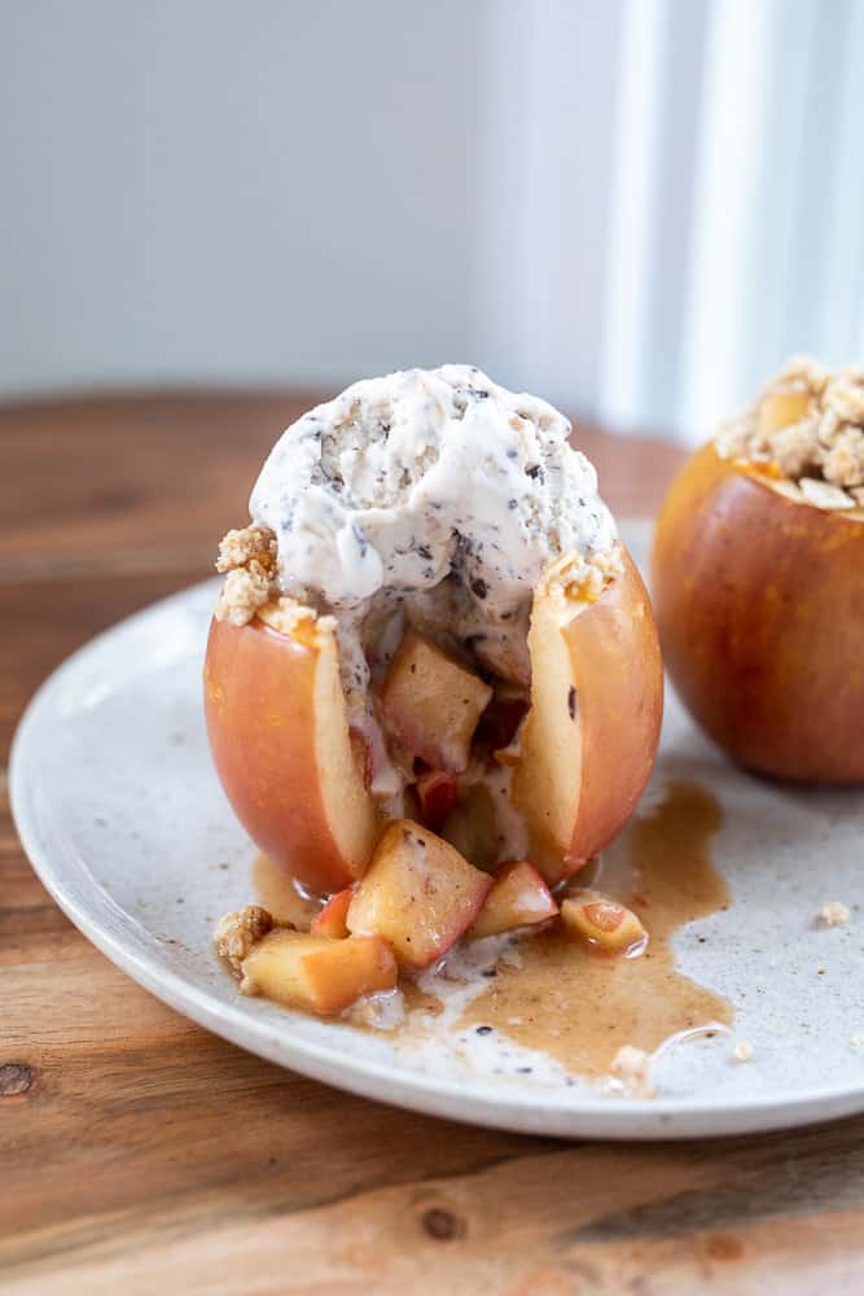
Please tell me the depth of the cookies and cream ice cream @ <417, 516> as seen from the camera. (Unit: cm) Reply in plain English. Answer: The distance from the camera to the cookies and cream ice cream @ <417, 516> comes out to 39.7 centimeters.
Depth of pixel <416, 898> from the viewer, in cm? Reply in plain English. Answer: The range from the camera to pixel <416, 898> is 39.3 centimeters.
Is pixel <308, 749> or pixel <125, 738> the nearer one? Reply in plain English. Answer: Of pixel <308, 749> and pixel <125, 738>, the camera is closer to pixel <308, 749>.
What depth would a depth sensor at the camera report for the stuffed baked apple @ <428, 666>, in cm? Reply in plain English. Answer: The z-distance from the camera to the stuffed baked apple @ <428, 666> is 41.1 centimeters.
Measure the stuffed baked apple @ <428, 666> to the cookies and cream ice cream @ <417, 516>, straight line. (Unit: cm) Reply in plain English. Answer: The distance from the stuffed baked apple @ <428, 666> to the cookies and cream ice cream @ <417, 516> is 3.0 centimeters.
